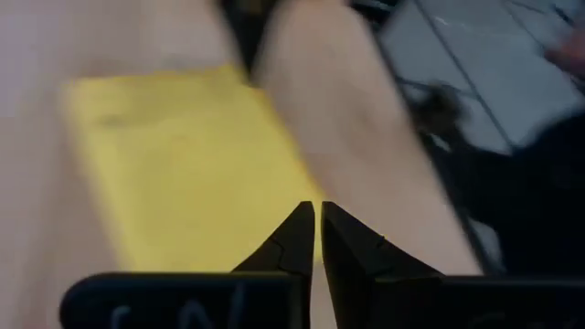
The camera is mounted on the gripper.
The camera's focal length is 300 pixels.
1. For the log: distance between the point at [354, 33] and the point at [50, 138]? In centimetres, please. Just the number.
38.1
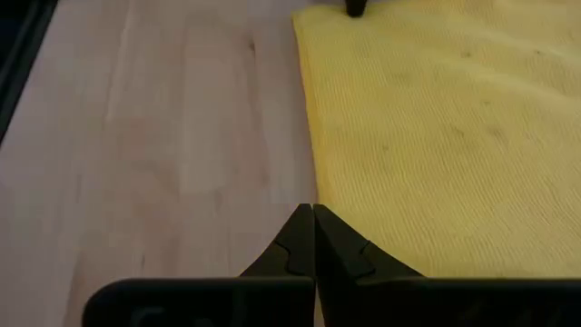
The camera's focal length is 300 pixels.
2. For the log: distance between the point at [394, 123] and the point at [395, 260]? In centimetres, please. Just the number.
12.5
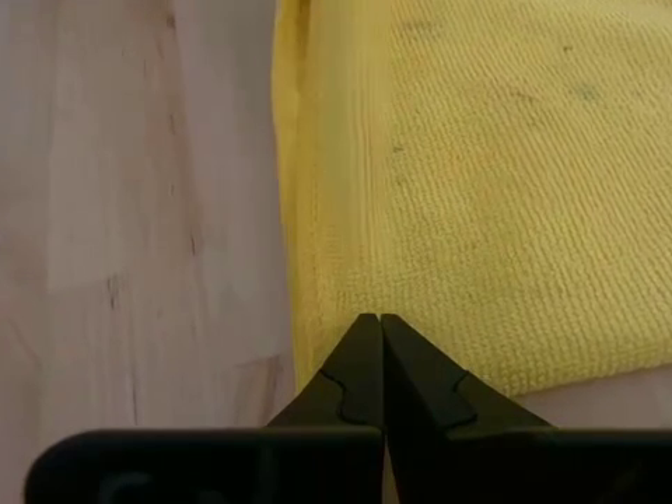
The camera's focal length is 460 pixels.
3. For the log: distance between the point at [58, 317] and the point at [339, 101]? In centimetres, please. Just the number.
9.5
